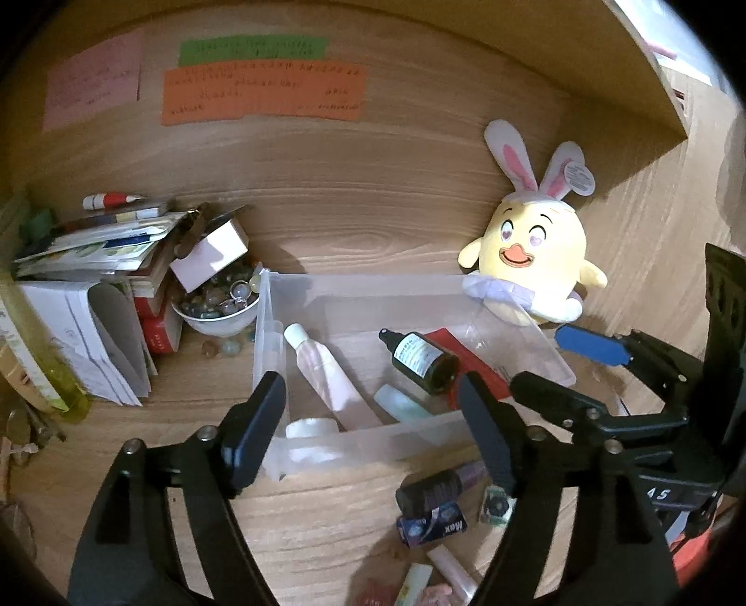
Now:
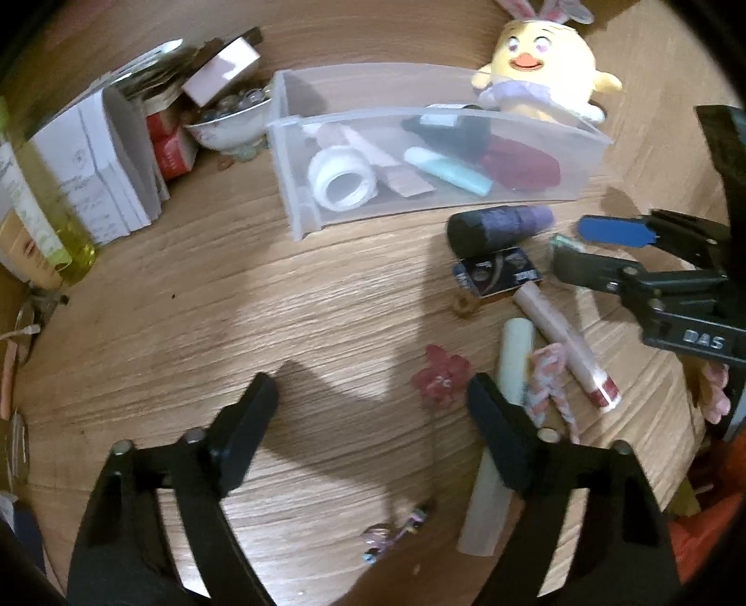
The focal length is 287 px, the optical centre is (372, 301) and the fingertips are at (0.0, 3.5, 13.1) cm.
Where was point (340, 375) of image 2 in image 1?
[306, 588]
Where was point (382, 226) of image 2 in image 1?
[344, 477]
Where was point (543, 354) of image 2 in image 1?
[430, 595]
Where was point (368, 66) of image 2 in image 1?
[353, 279]
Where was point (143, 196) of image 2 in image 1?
[134, 382]
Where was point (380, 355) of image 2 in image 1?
[334, 580]
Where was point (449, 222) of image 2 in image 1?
[398, 489]
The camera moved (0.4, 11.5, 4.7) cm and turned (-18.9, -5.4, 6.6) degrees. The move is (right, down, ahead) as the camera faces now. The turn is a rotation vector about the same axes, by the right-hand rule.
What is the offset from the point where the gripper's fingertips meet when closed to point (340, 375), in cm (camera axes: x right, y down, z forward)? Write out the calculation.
Same point in image 1: (306, 588)
Lens distortion: too large to triangulate
Depth by eye ≈ 12.4 cm
Right of the camera = (x - centre x) × depth / focal length = (340 - 372) × 12.4 / 287 = -1.4 cm
Down from the camera = (y - centre y) × depth / focal length = (375 - 301) × 12.4 / 287 = 3.2 cm
From the fingertips = (right, down, depth) - fingertips = (-1.4, 3.2, 12.4) - (0.0, 3.5, 13.1) = (-1.4, -0.3, -0.7) cm
Would closing now pinch that exact spot? yes
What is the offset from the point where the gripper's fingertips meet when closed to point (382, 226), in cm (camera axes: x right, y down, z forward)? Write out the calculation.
Same point in image 1: (344, 477)
Lens distortion: too large to triangulate
Depth by eye ≈ 17.7 cm
Right of the camera = (x - centre x) × depth / focal length = (382 - 372) × 17.7 / 287 = 0.6 cm
Down from the camera = (y - centre y) × depth / focal length = (226 - 301) × 17.7 / 287 = -4.6 cm
From the fingertips = (right, down, depth) - fingertips = (0.6, -4.6, 17.7) - (0.0, 3.5, 13.1) = (0.6, -8.1, 4.6) cm
Would closing now pinch that exact spot? no
